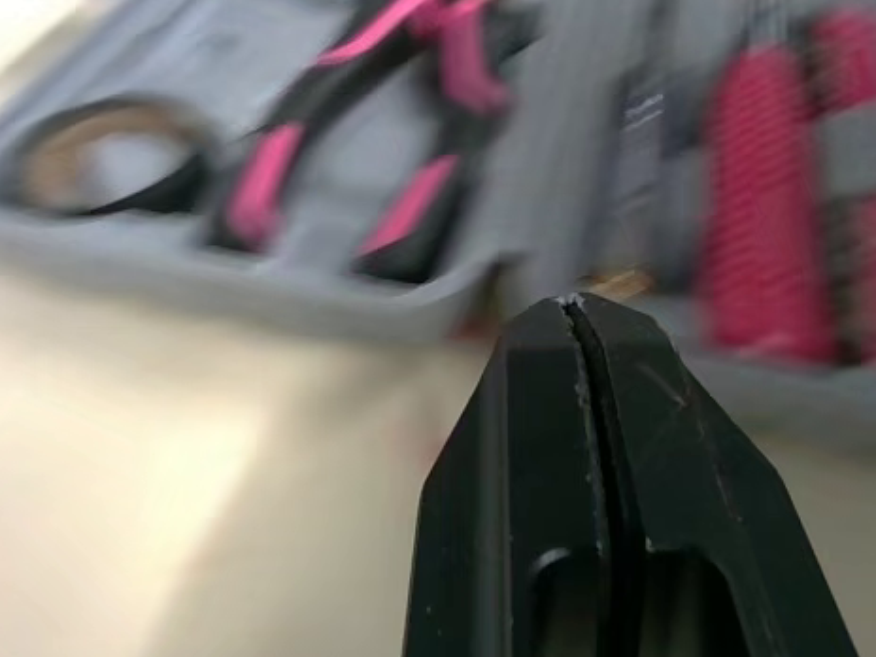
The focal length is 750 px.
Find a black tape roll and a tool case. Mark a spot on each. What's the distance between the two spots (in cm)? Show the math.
Black tape roll: pixel (48, 168), depth ~ 16.5 cm
Tool case: pixel (776, 184), depth ~ 16.1 cm
Gap across the image ~ 16.2 cm
Depth gap = 16.5 - 16.1 = 0.4 cm
Distance = sqrt(gap across the image**2 + depth gap**2) = sqrt(16.2**2 + 0.4**2) = 16.2 cm
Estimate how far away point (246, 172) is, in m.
0.161
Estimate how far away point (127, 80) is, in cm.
19.1
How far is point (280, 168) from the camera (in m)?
0.160
